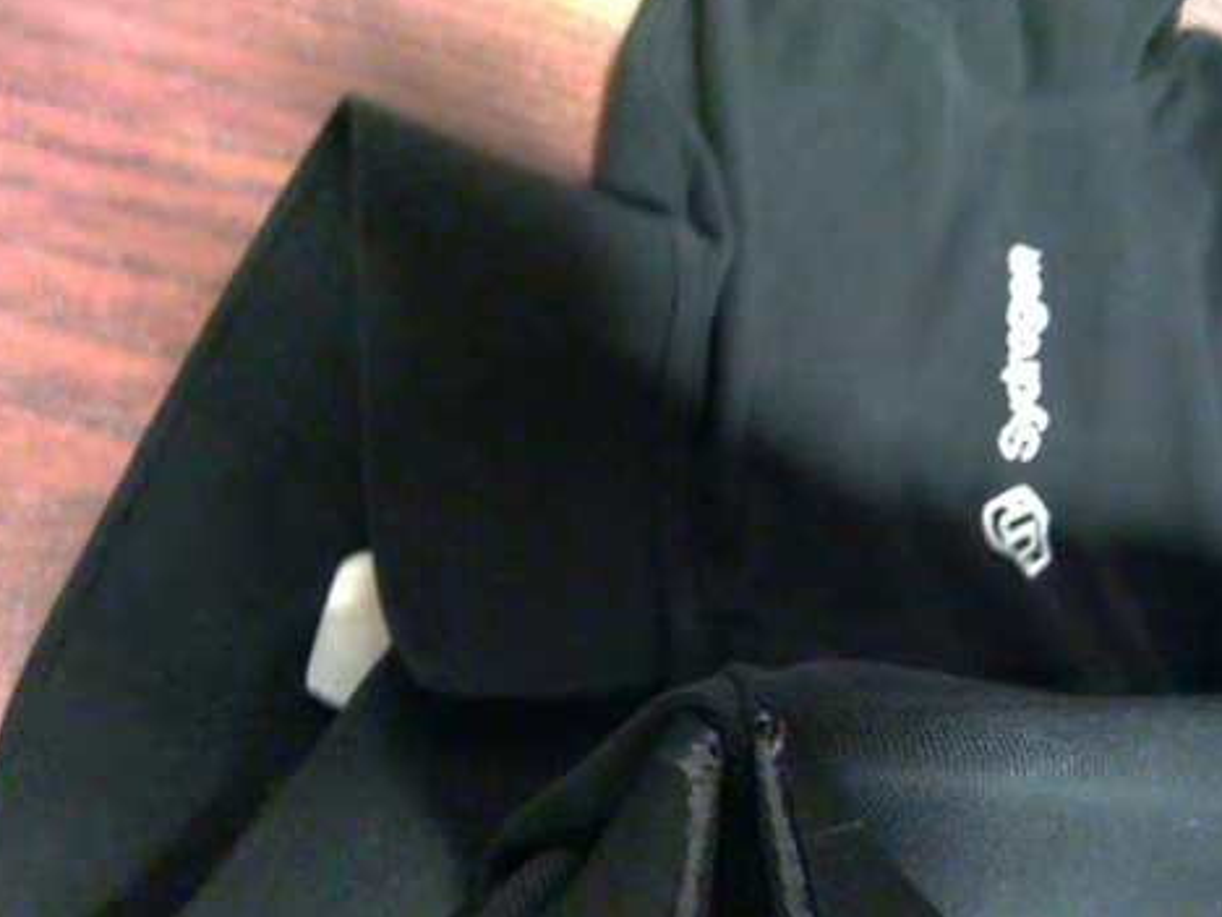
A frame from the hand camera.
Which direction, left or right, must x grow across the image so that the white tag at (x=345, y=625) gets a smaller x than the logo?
right
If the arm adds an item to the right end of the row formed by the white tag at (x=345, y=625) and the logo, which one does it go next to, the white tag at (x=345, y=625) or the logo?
the logo
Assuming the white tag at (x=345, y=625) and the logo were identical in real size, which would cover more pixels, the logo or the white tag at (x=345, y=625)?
the white tag
